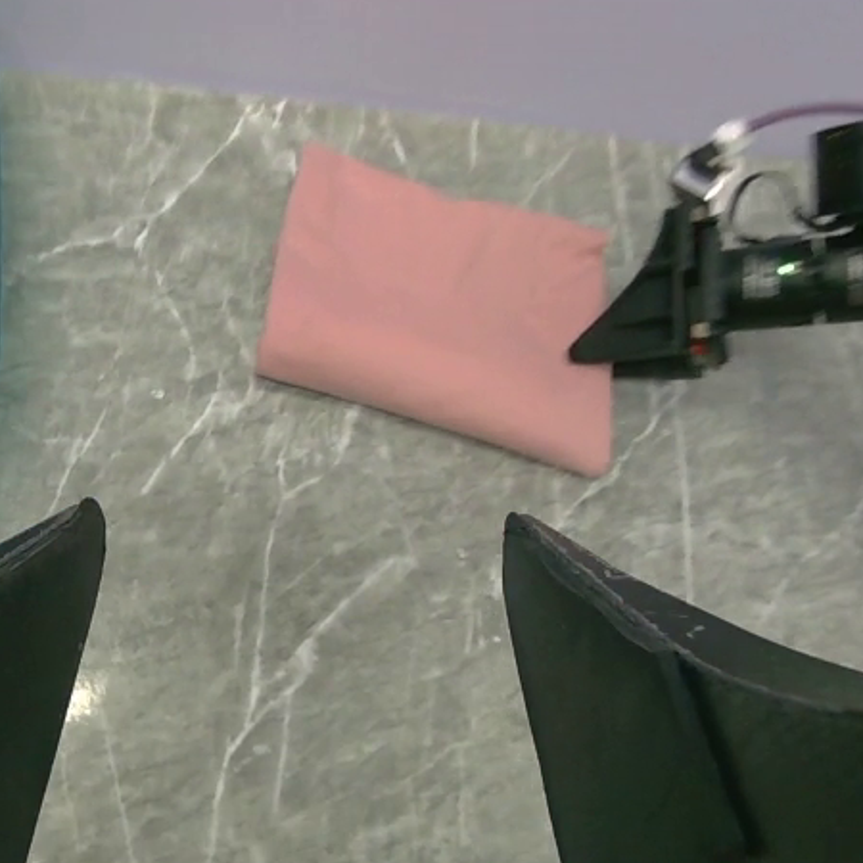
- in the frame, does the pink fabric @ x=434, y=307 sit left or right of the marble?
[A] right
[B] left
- [A]
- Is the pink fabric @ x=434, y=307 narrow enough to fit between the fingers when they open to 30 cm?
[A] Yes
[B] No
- [A]
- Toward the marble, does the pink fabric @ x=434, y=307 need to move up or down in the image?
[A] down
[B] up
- [A]
